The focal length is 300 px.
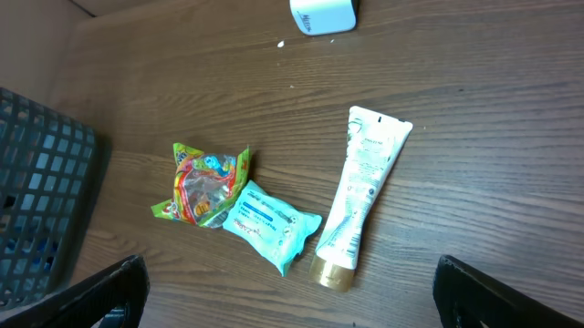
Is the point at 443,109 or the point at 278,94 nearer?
the point at 443,109

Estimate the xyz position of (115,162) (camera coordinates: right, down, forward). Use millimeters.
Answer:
(-364, 0, 616)

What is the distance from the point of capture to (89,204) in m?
0.60

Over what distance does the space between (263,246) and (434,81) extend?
0.29 meters

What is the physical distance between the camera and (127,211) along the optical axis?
0.56 m

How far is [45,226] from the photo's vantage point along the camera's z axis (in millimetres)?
527

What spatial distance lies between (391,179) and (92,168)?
1.879 ft

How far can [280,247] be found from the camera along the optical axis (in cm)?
36.5

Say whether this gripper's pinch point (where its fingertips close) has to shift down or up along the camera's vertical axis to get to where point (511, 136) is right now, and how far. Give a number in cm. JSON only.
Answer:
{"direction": "up", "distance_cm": 6.3}

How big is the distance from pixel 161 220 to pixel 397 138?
0.41 metres

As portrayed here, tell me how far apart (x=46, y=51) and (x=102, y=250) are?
2.085 ft

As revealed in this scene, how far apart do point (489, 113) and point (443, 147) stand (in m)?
0.06

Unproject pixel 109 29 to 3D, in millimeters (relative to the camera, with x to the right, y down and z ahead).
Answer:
(-474, -352, 775)

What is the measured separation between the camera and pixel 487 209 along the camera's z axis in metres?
0.30

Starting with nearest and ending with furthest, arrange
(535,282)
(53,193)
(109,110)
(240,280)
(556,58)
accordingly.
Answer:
(535,282)
(556,58)
(240,280)
(53,193)
(109,110)

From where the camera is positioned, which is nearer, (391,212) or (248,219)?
(391,212)

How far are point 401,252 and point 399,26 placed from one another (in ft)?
0.97

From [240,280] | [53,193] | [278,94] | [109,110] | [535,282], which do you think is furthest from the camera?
[109,110]

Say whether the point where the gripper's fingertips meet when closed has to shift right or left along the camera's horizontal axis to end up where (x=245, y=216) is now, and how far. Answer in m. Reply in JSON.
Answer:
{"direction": "left", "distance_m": 0.057}

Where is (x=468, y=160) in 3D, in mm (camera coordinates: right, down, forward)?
(197, -2, 323)

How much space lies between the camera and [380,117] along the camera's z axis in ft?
1.18

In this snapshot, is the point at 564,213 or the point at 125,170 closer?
the point at 564,213

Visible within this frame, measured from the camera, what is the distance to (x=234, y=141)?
1.580 ft

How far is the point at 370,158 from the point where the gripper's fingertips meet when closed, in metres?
0.26

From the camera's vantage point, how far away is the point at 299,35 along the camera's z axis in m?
0.47

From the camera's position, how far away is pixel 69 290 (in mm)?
68

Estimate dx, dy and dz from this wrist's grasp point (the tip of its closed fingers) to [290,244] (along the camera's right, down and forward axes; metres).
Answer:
(0.002, 0.066, 0.268)
